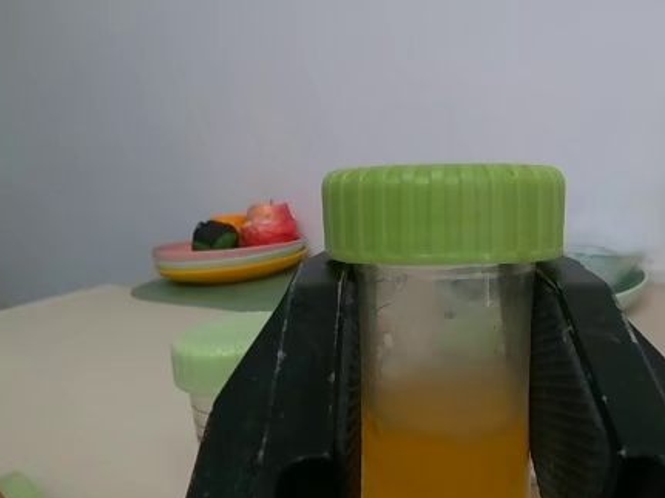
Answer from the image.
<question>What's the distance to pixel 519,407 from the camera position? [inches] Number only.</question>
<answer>3.4</answer>
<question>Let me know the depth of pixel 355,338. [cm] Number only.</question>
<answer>7.7</answer>
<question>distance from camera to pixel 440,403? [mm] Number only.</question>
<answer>84</answer>
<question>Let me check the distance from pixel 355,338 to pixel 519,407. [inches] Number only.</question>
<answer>1.1</answer>
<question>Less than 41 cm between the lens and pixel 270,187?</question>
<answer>No.</answer>
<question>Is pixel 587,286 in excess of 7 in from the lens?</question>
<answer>No.</answer>
